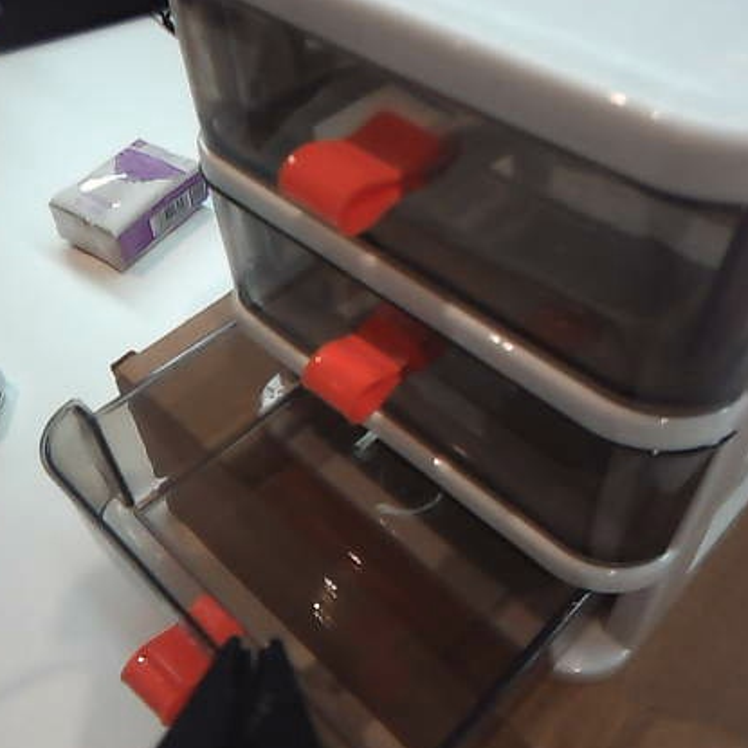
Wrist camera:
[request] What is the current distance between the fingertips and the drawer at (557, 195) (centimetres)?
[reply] 7.5 cm
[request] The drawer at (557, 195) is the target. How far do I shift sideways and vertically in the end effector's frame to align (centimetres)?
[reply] right by 4.0 cm and up by 4.0 cm
